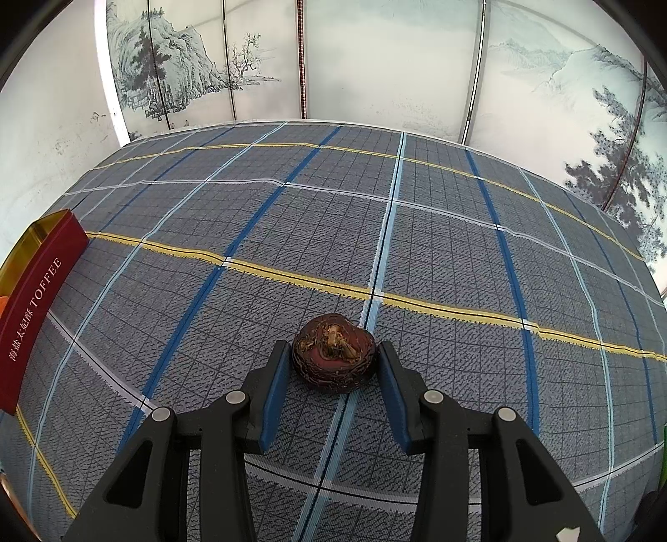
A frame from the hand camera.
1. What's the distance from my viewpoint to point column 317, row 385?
About 106 mm.
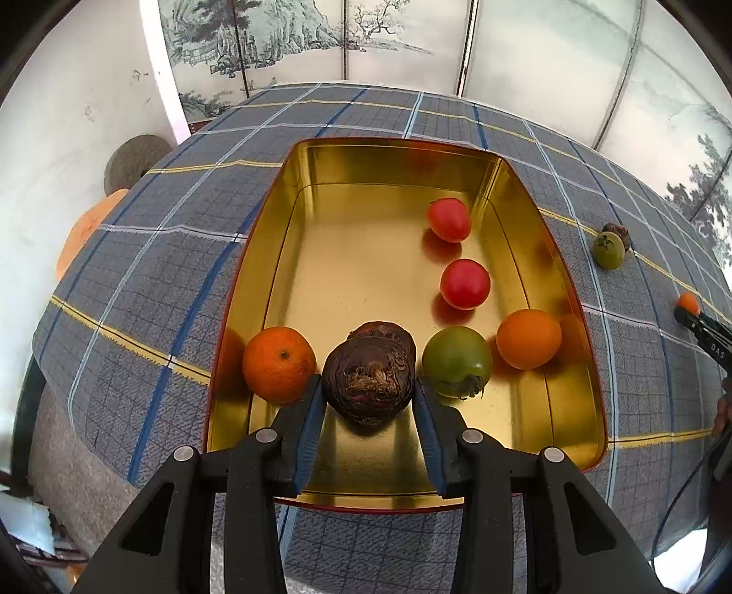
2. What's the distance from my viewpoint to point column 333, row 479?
About 122 mm.
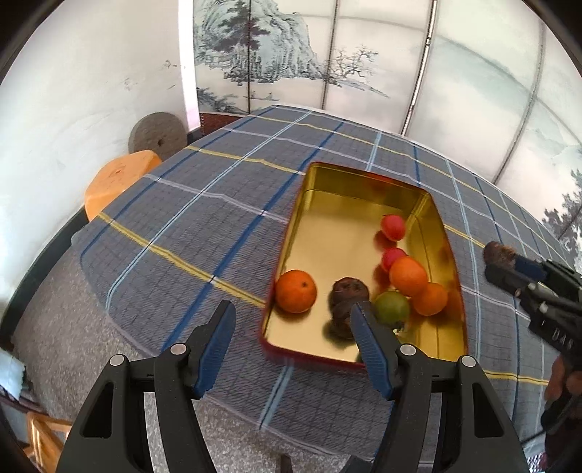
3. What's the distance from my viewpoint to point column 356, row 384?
About 160 mm.
